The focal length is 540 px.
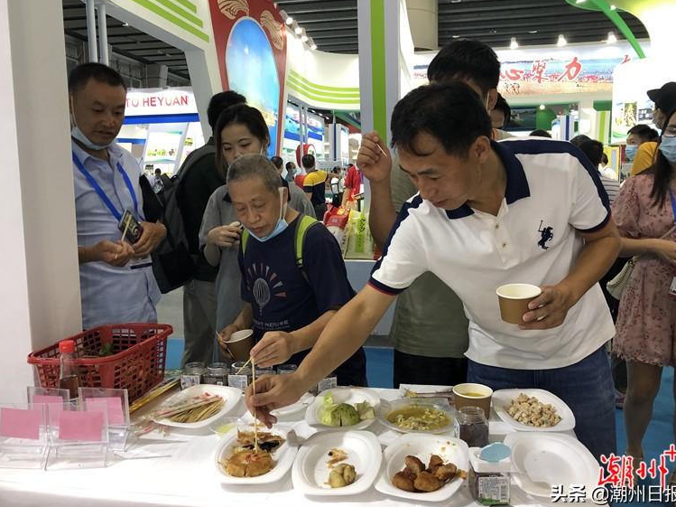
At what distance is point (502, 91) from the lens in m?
12.1

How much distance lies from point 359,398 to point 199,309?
1.47m

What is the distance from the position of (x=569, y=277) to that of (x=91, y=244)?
5.63ft

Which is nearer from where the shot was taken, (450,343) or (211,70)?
(450,343)

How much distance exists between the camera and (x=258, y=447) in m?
1.42

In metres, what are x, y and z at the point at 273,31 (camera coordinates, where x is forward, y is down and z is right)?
(8.75, -3.59, -1.04)

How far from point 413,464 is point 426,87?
937 mm

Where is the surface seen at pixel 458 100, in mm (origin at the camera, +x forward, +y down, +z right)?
(1368, -385, 303)

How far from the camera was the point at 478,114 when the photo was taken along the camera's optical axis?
141cm

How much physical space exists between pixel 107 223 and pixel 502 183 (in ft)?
4.93

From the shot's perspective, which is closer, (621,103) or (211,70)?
(211,70)

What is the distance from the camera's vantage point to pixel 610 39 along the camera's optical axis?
1444 cm

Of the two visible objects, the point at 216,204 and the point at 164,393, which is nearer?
the point at 164,393

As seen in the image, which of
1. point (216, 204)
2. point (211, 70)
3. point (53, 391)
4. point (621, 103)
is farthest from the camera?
point (621, 103)

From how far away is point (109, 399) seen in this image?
4.66 ft

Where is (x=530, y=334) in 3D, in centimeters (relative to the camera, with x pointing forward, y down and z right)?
(163, 24, 58)

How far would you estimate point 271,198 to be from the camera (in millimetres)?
1920

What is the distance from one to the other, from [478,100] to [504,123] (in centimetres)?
138

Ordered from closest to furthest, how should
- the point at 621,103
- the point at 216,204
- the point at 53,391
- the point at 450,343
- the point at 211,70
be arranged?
the point at 53,391
the point at 450,343
the point at 216,204
the point at 211,70
the point at 621,103

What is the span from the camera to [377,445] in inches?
55.2

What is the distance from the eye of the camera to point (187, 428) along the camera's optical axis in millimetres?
1570

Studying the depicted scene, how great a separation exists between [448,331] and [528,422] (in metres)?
0.60

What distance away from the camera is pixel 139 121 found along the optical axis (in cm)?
1142
